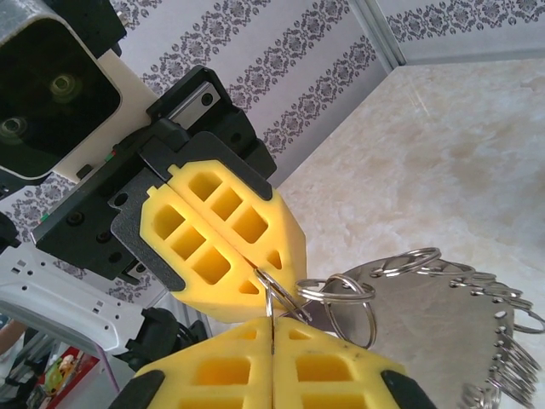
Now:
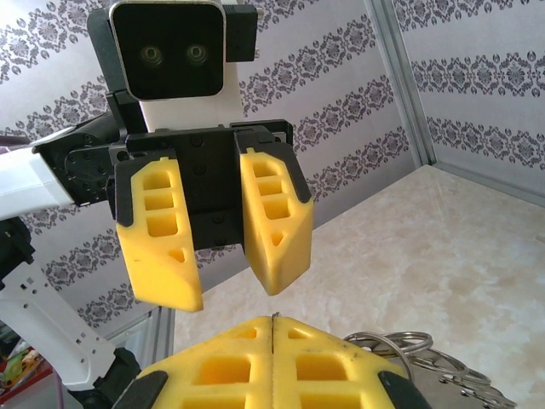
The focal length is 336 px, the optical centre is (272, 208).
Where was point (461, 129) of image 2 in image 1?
[423, 15]
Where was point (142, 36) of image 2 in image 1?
moved
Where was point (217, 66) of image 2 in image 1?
moved
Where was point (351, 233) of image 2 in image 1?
[343, 148]
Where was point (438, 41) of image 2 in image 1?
out of view
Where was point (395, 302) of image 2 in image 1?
[404, 186]
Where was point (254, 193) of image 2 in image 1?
moved
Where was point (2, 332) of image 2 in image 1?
[30, 353]
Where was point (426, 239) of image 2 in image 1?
[417, 126]
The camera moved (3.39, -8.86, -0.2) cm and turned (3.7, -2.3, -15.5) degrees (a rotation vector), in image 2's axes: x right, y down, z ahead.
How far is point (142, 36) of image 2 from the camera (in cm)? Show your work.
Match in image 1: it moved, so can't triangulate
Estimated depth ≈ 13.1 cm
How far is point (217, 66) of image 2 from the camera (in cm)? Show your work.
Match in image 1: it moved, so can't triangulate
Estimated depth ≈ 14.9 cm
